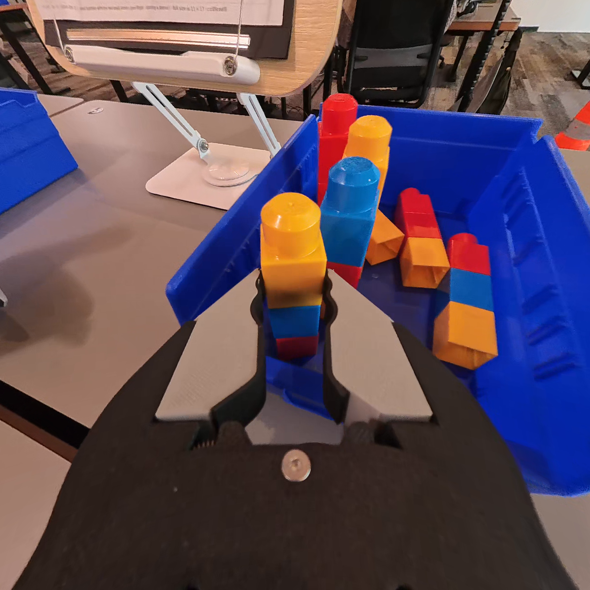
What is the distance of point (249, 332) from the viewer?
88mm

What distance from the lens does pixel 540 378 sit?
14.0cm

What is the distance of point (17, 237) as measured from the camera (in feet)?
1.057

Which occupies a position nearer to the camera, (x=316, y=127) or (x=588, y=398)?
(x=588, y=398)

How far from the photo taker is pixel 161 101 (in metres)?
0.328

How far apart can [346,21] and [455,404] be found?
190.3 centimetres

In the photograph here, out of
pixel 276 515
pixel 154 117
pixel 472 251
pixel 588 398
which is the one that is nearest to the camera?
pixel 276 515

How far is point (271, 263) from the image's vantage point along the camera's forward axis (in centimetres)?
11.6

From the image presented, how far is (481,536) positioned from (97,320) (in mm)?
300

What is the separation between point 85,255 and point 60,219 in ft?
0.334

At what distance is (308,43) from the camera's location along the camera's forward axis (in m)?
0.191

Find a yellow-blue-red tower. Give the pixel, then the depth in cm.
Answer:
(292, 281), 12.5 cm

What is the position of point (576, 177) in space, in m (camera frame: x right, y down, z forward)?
(0.392, -0.164, 0.345)

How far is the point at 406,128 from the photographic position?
0.265 meters

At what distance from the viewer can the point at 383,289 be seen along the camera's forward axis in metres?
0.246

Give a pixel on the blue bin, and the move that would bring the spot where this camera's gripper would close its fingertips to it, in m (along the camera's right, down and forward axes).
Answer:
(526,287), offset (0.162, 0.009, 0.020)

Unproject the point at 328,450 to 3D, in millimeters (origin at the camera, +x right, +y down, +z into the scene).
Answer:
(7, 33, 52)

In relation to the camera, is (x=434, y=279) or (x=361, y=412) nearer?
(x=361, y=412)

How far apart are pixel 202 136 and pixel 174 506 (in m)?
0.579
